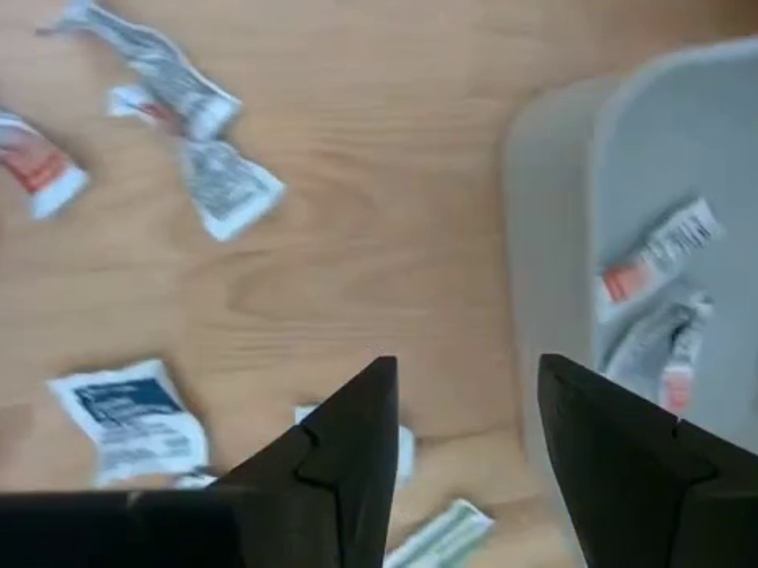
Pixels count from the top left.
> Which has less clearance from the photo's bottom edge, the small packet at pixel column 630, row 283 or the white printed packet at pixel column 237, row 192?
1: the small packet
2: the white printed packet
1: the small packet
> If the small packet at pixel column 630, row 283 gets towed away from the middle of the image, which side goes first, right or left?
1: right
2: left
1: right
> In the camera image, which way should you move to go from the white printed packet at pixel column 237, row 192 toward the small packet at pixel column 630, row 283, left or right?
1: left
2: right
2: right
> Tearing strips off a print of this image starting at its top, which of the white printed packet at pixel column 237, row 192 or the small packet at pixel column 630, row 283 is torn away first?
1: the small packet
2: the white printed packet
2: the white printed packet
